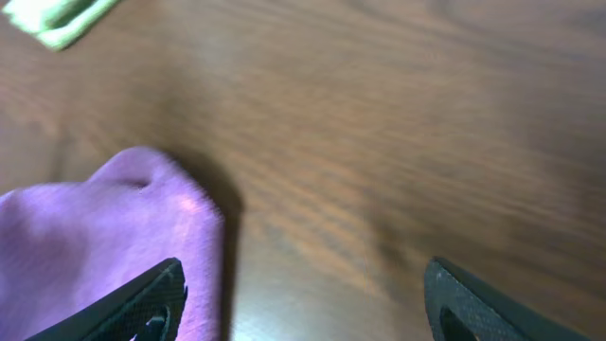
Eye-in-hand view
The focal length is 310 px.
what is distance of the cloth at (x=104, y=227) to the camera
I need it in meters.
about 0.235 m
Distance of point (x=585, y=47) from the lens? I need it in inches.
about 8.7 in
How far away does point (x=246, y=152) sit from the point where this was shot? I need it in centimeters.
about 25.3 cm
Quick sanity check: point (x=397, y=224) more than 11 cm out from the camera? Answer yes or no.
yes
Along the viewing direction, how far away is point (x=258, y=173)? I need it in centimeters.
about 24.2 cm
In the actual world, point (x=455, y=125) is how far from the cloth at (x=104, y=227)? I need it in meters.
about 0.274 m
